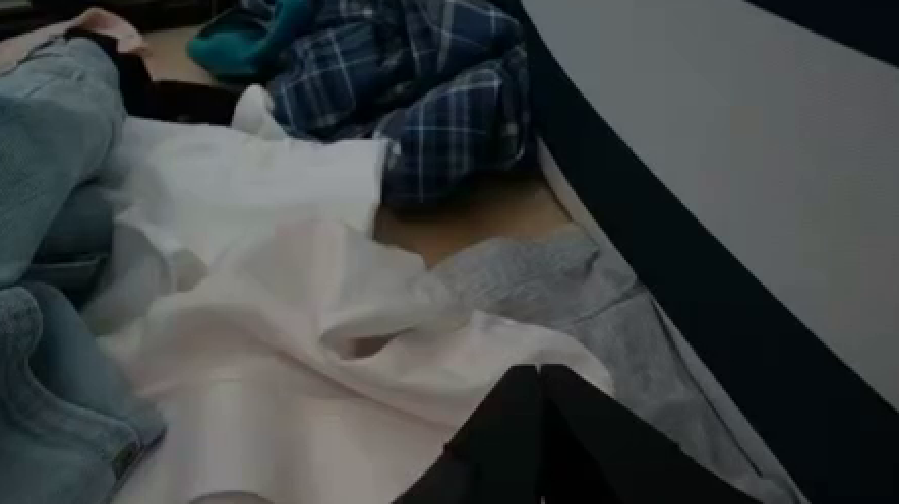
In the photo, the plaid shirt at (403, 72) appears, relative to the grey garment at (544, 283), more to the left.
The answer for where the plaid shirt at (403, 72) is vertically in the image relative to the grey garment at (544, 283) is up.
